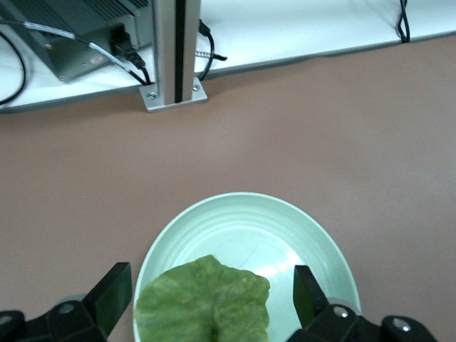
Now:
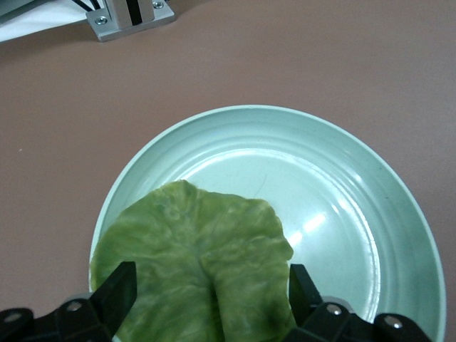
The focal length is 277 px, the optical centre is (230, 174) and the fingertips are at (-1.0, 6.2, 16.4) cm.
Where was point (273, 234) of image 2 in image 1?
[260, 302]
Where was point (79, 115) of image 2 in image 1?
[127, 175]
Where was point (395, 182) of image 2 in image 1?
[338, 256]
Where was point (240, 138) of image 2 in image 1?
[243, 213]
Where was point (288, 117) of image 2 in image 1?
[279, 205]
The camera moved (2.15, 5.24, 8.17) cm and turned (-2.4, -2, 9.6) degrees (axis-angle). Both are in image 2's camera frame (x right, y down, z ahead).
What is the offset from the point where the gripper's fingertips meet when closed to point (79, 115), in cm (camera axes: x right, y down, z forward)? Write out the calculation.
Match in image 1: (127, 175)
Lens distortion: small
With the camera's turn undone = (127, 175) rotated by (2.4, 2, -9.6) degrees = (138, 180)
Parallax in y = 180 - 115 = 65 px
Pixels from centre = 180 - 174 = 6 px
Depth = (focal length × move down - pixels from centre × move ahead) / parallax = (277 × 5.24 - 6 × 8.17) / 65 = (1451.48 - 49.02) / 65 = 1402.46 / 65 = 21.6 cm
Right of the camera = (x - centre x) × depth / focal length = (79 - 230) × 21.6 / 277 = -11.8 cm
Down from the camera = (y - centre y) × depth / focal length = (115 - 174) × 21.6 / 277 = -4.6 cm
From the fingertips = (right, down, depth) - fingertips = (-11.8, -4.6, 21.6) - (-1.0, 6.2, 16.4) = (-10.8, -10.8, 5.2) cm
Between the fingers? no
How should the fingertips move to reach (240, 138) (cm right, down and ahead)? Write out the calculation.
Match in image 1: (243, 213)
Lens distortion: small
With the camera's turn undone = (243, 213) rotated by (2.4, 2, -9.6) degrees = (258, 198)
Parallax in y = 198 - 138 = 60 px
Pixels from centre = 198 - 174 = 24 px
Depth = (focal length × move down - pixels from centre × move ahead) / parallax = (277 × 5.24 - 24 × 8.17) / 60 = (1451.48 - 196.08) / 60 = 1255.4 / 60 = 20.9 cm
Right of the camera = (x - centre x) × depth / focal length = (240 - 230) × 20.9 / 277 = 0.8 cm
Down from the camera = (y - centre y) × depth / focal length = (138 - 174) × 20.9 / 277 = -2.7 cm
From the fingertips = (right, down, depth) - fingertips = (0.8, -2.7, 20.9) - (-1.0, 6.2, 16.4) = (1.8, -8.9, 4.5) cm
Between the fingers? no
